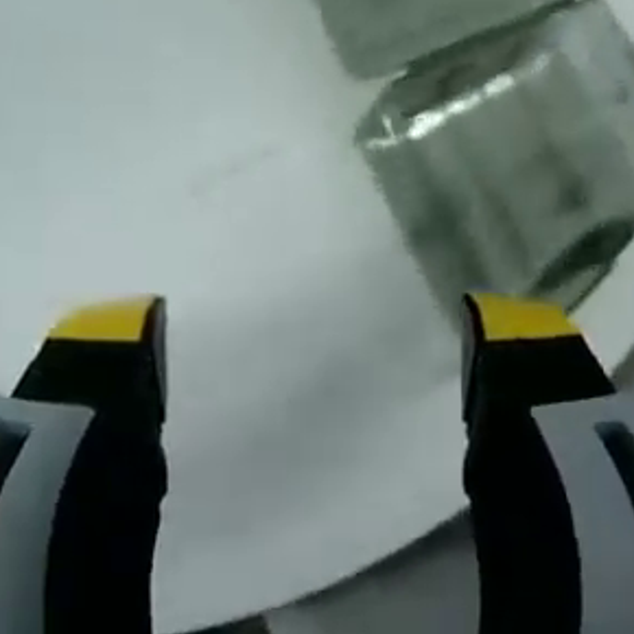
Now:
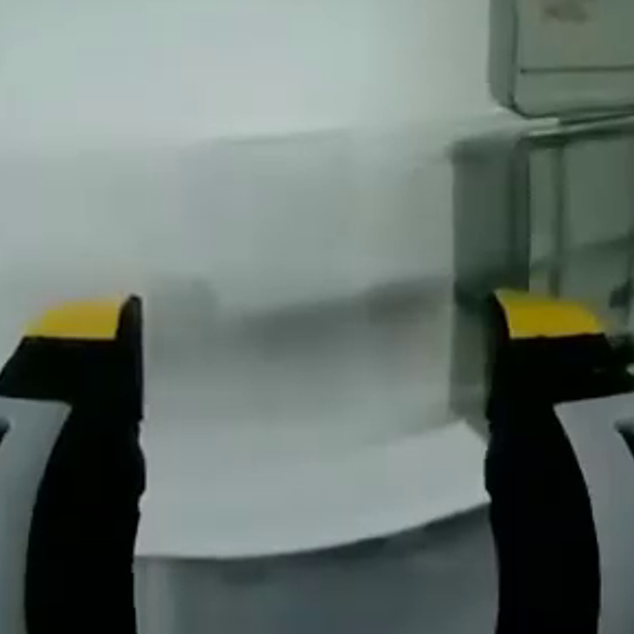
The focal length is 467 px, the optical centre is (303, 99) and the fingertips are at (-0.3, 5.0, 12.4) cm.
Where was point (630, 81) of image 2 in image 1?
[465, 24]
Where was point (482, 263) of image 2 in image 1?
[420, 210]
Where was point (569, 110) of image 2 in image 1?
[414, 60]
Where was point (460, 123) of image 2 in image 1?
[350, 112]
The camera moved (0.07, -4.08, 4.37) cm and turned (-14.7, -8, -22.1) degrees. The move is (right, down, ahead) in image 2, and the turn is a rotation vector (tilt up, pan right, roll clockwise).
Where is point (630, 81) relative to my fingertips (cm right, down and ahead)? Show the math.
Match in image 1: (465, 24)
Lens distortion: noticeable, but triangulation still works here
With the camera's turn undone = (465, 24) rotated by (14.7, 8, 22.1) degrees = (597, -22)
Disparity in y = -22 − 81 = -103 px
Pixels from centre = -22 − 99 = -121 px
Depth = (focal length × move down − pixels from centre × move ahead) / disparity = (467 × (-4.08) − (-121) × 4.37) / (-103) = (-1905.36 − (-528.77)) / (-103) = -1376.59 / (-103) = 13.4 cm
Right of the camera ≈ 11.5 cm
Down from the camera ≈ -0.6 cm
Offset = (right, down, depth) − fingertips = (11.5, -0.6, 13.4) − (-0.3, 5.0, 12.4) = (11.8, -5.6, 1.0) cm
Would the fingertips close on that exact spot? no
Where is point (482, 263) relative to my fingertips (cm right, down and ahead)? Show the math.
Match in image 1: (420, 210)
Lens distortion: too large to triangulate
Depth by eye ≈ 16.1 cm
Right of the camera ≈ 6.8 cm
Down from the camera ≈ 6.3 cm
Offset = (right, down, depth) − fingertips = (6.8, 6.3, 16.1) − (-0.3, 5.0, 12.4) = (7.1, 1.3, 3.7) cm
Would the fingertips close on that exact spot? no
